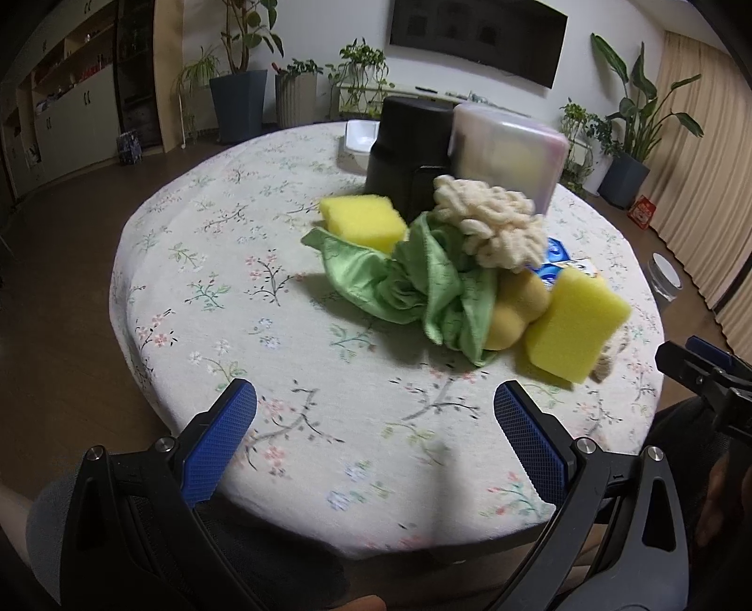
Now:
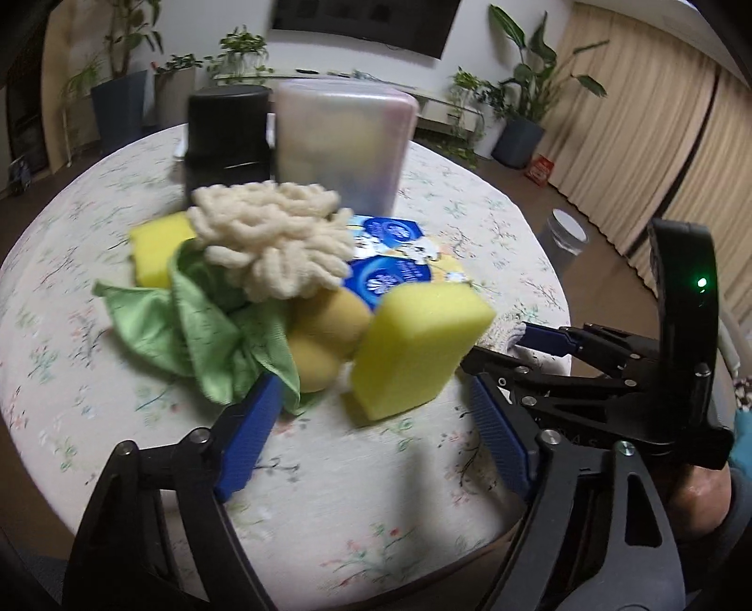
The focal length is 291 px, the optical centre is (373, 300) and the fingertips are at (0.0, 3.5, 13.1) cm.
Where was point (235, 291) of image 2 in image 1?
[466, 257]
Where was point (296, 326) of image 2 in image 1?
[501, 293]
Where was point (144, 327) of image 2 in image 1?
[356, 277]
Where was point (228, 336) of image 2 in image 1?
[455, 289]
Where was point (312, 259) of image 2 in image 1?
[527, 244]
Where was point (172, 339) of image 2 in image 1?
[382, 290]
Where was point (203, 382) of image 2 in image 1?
[426, 323]
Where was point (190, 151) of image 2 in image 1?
[385, 144]
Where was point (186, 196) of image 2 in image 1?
[374, 182]
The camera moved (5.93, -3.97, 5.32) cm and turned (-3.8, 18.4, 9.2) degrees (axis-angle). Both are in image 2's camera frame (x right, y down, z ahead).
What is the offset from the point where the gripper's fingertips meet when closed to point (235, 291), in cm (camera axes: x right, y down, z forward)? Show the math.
Same point in image 1: (466, 257)
Lens distortion: too large to triangulate
Depth by eye ≈ 12.0 cm
Right of the camera ≈ -6.2 cm
Down from the camera ≈ -0.4 cm
Offset = (right, down, depth) - fingertips = (-6.2, -0.4, 12.0) - (0.0, 3.5, 13.1) = (-6.2, -3.9, -1.1) cm
Would closing now pinch that exact spot? no
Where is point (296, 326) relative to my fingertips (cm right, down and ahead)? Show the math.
Same point in image 1: (501, 293)
Lens distortion: too large to triangulate
Depth by eye ≈ 13.3 cm
Right of the camera = (x - centre x) · depth / focal length = (296 - 373) · 13.3 / 291 = -3.5 cm
Down from the camera = (y - centre y) · depth / focal length = (326 - 300) · 13.3 / 291 = 1.2 cm
Offset = (right, down, depth) - fingertips = (-3.5, 1.2, 13.3) - (0.0, 3.5, 13.1) = (-3.5, -2.3, 0.2) cm
Would closing now pinch that exact spot? no
